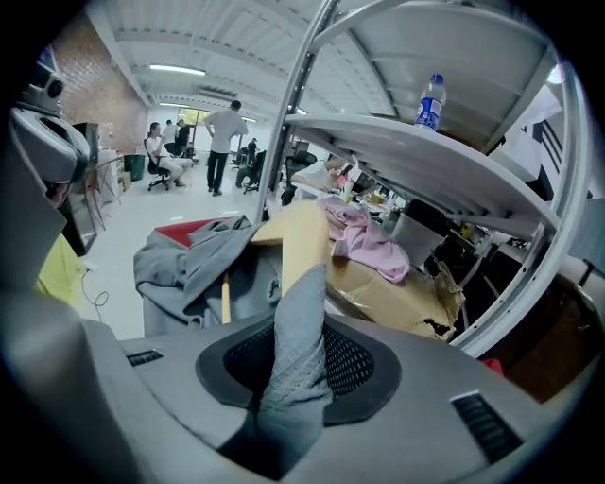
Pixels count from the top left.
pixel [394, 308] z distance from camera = 239 millimetres
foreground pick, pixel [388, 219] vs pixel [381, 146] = pixel [381, 146]
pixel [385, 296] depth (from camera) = 254 millimetres
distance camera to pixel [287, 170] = 1821 millimetres
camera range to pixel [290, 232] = 123 millimetres
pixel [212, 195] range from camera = 2658 millimetres
